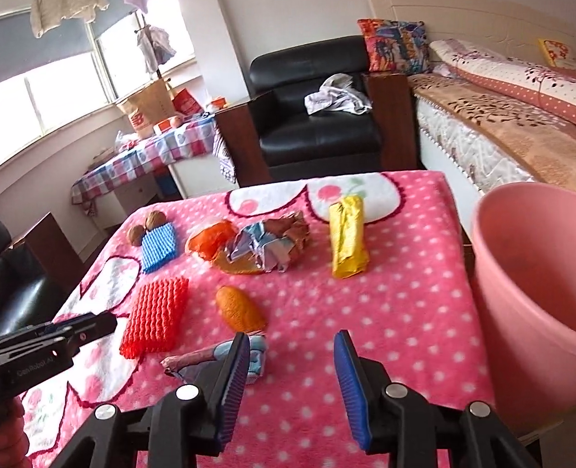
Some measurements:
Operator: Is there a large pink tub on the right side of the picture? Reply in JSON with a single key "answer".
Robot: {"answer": "yes"}
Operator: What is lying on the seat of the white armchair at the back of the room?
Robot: The armchair is black, not white.
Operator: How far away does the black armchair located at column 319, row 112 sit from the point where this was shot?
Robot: ~1.37 m.
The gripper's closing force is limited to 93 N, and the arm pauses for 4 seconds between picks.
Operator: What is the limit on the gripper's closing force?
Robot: The gripper's closing force is limited to 93 N.
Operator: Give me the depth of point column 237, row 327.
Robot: ~0.22 m.
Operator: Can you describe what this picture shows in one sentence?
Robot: A black gripper reaches over a pink dotted cloth scattered with wrappers, foam nets and other small items, with a black armchair, a bed and a large pink tub around it.
